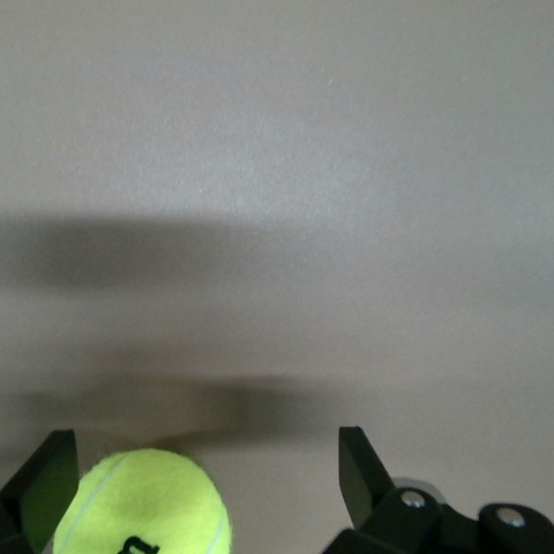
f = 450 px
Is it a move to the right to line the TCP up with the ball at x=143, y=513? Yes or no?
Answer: no
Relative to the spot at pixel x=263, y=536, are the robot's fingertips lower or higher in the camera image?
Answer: higher
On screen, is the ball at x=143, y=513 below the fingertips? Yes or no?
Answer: yes
